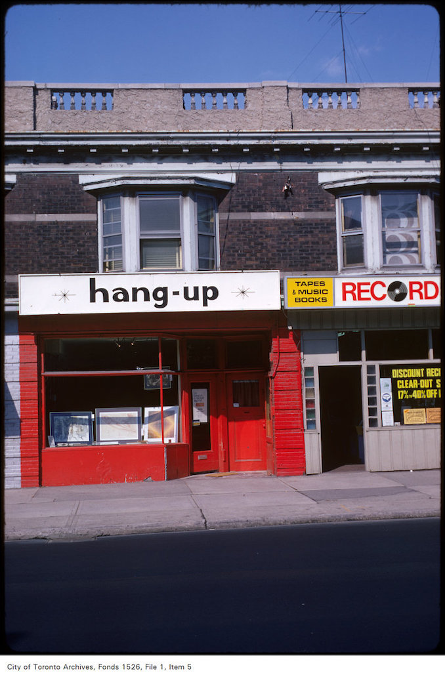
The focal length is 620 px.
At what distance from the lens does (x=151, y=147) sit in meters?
13.7

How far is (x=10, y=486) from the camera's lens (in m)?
13.2

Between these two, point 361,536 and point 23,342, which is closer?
point 361,536

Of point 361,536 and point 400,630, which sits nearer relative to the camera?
point 400,630

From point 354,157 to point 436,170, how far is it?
196cm

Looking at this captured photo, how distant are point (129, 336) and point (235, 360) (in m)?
2.65

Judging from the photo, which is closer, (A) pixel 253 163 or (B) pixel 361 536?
(B) pixel 361 536

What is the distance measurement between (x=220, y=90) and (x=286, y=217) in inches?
134

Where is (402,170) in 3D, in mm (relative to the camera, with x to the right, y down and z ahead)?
(4108, -3793, 14172)

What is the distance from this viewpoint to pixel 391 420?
14.1 metres

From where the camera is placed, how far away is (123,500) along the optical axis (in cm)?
1133

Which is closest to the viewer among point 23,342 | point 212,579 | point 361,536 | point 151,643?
point 151,643

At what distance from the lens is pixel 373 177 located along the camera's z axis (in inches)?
551

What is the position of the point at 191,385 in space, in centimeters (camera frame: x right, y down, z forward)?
(-73, 115, 1454)

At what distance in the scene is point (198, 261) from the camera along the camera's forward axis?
13867mm

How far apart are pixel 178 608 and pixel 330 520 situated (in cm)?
460

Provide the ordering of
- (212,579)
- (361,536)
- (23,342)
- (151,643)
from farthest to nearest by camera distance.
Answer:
(23,342) > (361,536) > (212,579) > (151,643)

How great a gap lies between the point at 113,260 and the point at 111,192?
59.4 inches

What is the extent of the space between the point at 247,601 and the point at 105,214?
33.0ft

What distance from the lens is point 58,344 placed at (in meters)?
13.9

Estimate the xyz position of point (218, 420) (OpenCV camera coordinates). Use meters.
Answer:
(-0.09, 1.99, 14.63)

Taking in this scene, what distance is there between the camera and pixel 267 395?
14.6 meters

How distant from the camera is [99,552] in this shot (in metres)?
8.06
